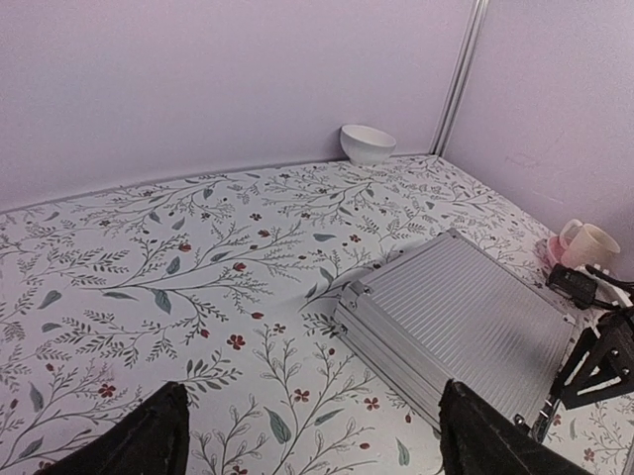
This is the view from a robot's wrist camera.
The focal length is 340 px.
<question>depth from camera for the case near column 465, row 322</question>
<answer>Approx. 28.2 cm</answer>
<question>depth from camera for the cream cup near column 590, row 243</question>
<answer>Approx. 44.6 cm</answer>
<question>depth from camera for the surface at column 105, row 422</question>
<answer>Approx. 20.3 cm</answer>
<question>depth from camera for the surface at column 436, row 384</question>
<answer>Approx. 24.1 cm</answer>
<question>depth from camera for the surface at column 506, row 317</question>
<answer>Approx. 29.5 cm</answer>
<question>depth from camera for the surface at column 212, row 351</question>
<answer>Approx. 28.4 cm</answer>
